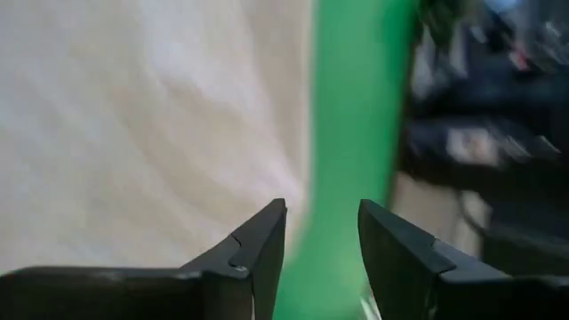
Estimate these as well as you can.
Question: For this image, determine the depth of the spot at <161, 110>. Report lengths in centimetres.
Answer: 18.7 cm

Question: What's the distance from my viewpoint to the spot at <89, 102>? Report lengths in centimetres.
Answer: 16.7 cm

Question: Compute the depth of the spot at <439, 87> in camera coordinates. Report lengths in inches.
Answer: 11.6 in

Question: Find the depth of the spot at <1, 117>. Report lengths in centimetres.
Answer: 15.0 cm

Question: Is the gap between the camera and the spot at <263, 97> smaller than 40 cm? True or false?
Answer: true

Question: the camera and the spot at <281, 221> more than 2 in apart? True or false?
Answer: true

